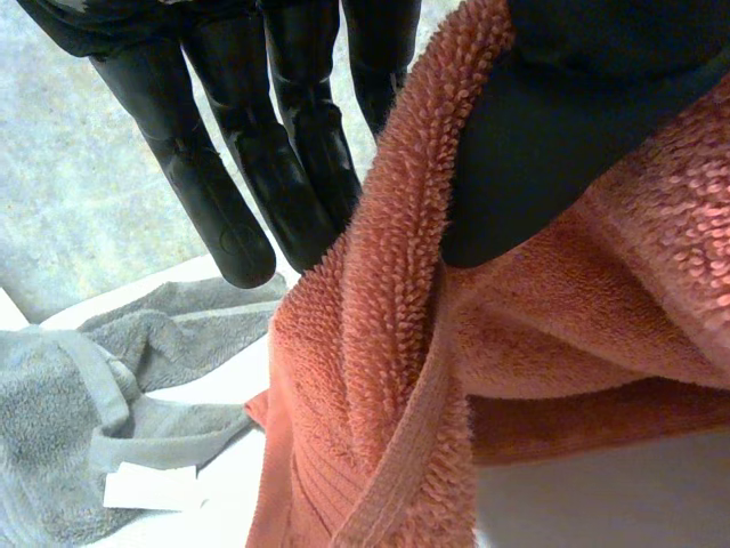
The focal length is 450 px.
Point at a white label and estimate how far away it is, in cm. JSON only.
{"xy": [155, 488], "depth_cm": 23.2}
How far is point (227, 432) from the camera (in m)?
0.272
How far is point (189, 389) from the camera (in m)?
0.345
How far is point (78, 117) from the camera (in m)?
0.565
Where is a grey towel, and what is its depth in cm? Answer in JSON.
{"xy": [103, 411], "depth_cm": 30.9}
